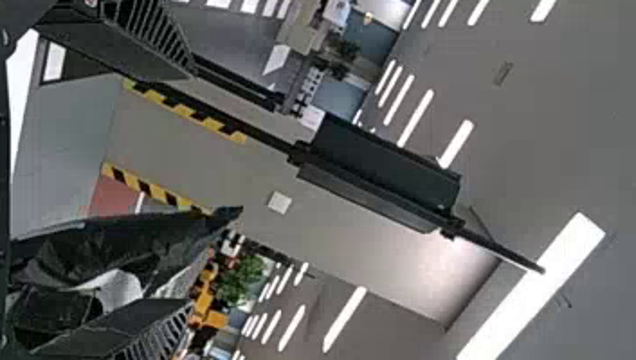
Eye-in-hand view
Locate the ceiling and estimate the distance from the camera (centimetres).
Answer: (x=604, y=110), 229 centimeters
